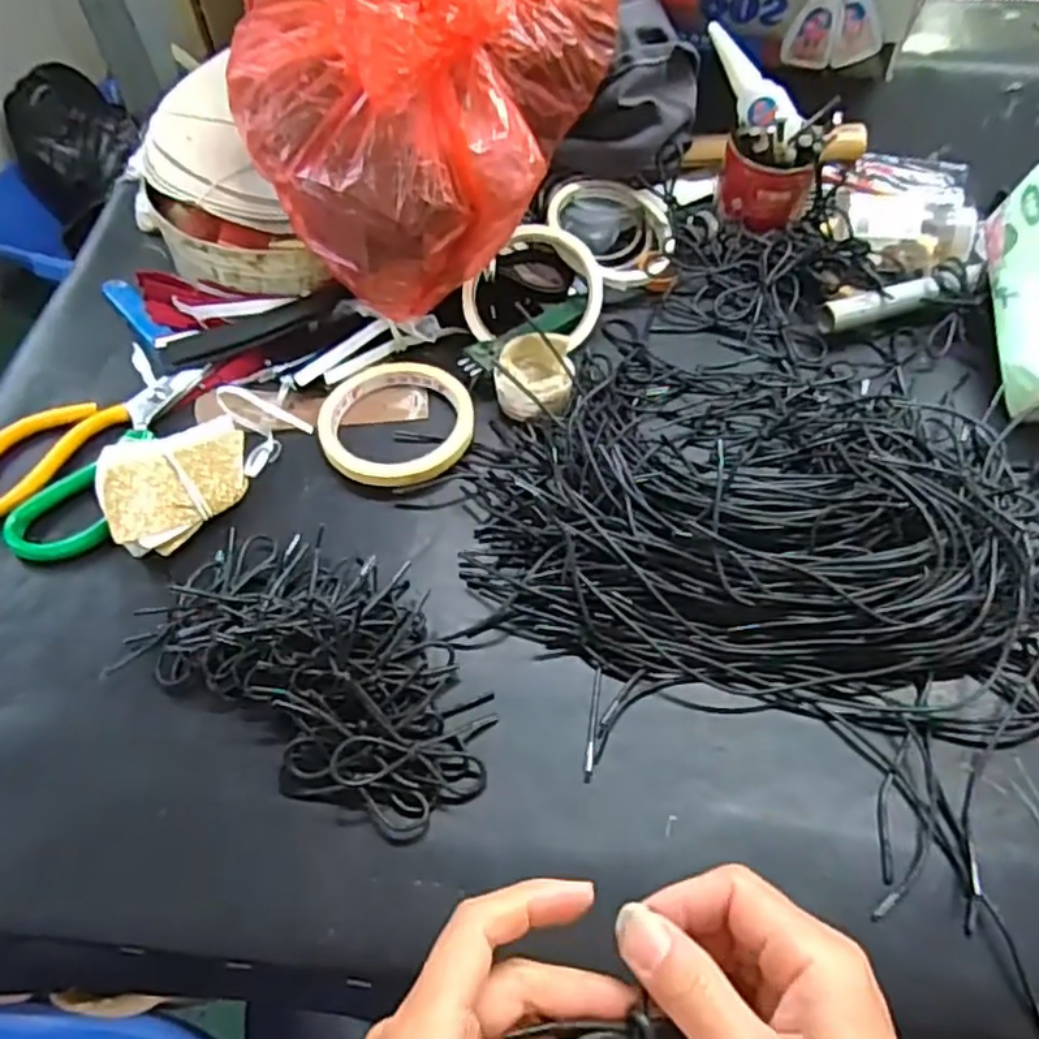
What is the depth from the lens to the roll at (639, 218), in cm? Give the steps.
Edge pixels: (548, 224), (671, 225)
True size across the view ≈ 8.7 cm
Size in the image = √((671 - 548)² + (225 - 224)²) = 123 px
Focal length ≈ 790 px
Depth = focal length × true size / size in the image = 790 × 8.7 / 123 = 55.9 cm
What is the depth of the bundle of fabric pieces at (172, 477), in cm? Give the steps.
Edge pixels: (98, 501), (245, 460)
True size across the view ≈ 8.8 cm
Size in the image = √((245 - 98)² + (501 - 460)²) = 153 px
Depth = focal length × true size / size in the image = 790 × 8.8 / 153 = 45.4 cm
